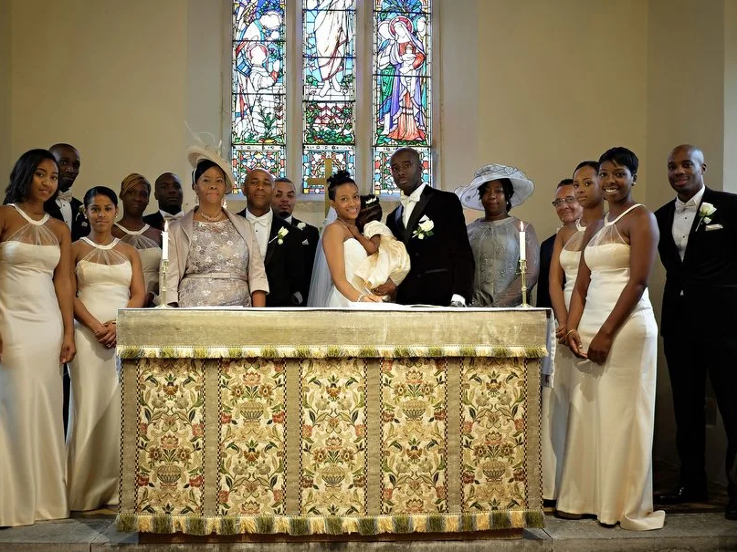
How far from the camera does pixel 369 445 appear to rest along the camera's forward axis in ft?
12.7

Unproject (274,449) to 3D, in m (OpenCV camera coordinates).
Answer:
(-0.42, 0.77, 3.85)

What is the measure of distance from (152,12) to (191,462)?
5.11 metres

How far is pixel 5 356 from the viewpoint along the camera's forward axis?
4.47 meters

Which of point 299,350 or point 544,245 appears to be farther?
point 544,245

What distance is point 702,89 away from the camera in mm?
6481

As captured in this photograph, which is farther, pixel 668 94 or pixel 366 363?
pixel 668 94

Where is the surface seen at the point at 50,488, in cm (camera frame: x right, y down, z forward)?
(-165, 110, 450)

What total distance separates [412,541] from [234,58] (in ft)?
18.2

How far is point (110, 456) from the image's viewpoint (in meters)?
4.95

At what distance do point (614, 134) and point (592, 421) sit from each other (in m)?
3.85

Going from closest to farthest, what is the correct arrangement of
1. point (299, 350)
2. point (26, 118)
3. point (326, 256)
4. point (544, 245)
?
point (299, 350) < point (326, 256) < point (544, 245) < point (26, 118)

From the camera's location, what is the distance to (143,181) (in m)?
5.53

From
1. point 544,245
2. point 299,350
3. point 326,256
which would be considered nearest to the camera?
point 299,350

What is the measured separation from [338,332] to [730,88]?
3.81 metres

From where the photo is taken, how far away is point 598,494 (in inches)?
174

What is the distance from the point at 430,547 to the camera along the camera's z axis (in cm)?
394

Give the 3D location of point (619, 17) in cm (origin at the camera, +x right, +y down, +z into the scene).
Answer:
(227, -233, 777)

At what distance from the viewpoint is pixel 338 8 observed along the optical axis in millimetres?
8283

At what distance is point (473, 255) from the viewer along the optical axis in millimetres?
5679

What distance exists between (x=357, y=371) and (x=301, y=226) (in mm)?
2241

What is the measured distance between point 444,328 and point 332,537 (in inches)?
42.1

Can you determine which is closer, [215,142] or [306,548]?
[306,548]
